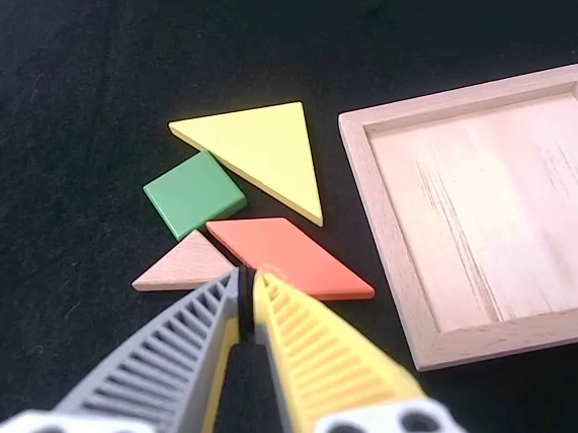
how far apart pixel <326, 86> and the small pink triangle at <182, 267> 11.8 centimetres.
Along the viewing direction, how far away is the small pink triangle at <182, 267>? 18.6 centimetres.
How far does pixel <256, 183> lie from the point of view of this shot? 20.5 centimetres.
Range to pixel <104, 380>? 9.0 centimetres.
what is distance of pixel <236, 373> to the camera 16.5 centimetres.
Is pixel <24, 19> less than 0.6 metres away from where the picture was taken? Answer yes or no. Yes.
